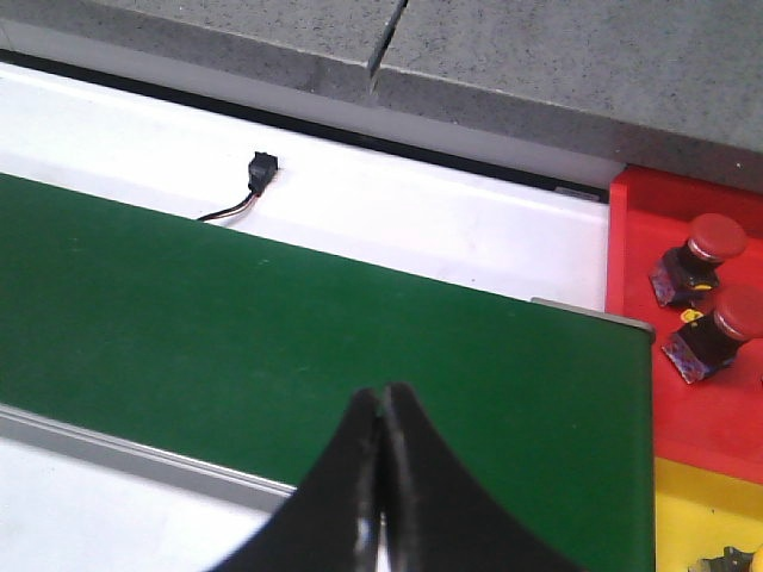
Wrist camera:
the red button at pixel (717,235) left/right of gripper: right
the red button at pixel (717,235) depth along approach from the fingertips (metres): 0.277
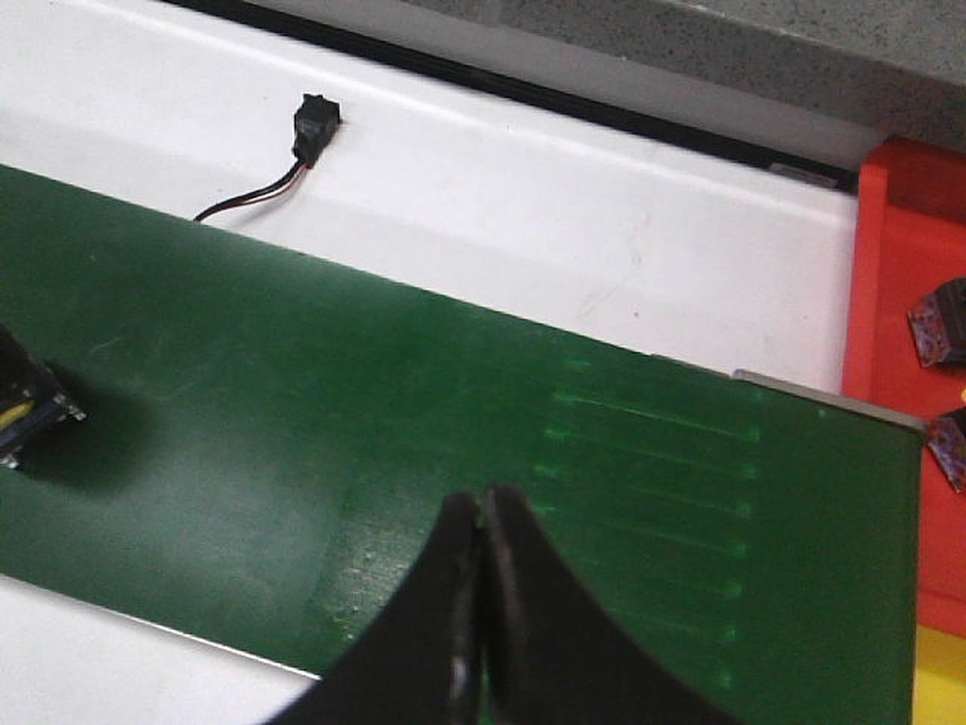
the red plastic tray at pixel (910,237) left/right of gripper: right
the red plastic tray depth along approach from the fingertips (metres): 0.303
